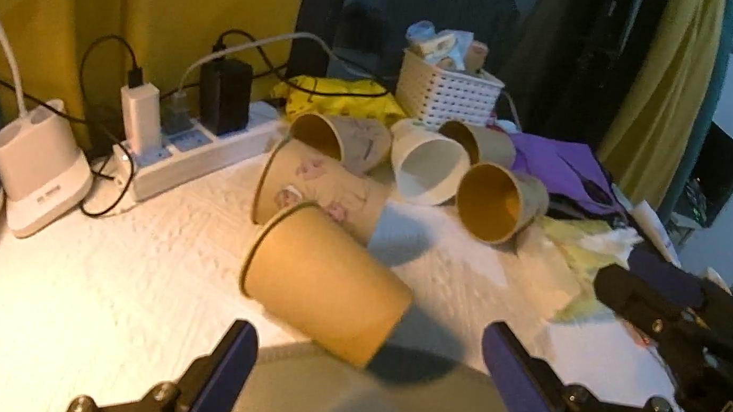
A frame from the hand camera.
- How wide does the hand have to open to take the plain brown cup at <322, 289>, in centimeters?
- 7.9 cm.
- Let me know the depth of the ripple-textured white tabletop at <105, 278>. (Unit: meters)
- 0.169 m.
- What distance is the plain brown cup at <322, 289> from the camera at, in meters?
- 0.152 m.
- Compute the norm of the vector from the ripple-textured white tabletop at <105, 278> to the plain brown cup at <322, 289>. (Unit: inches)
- 6.3 in.
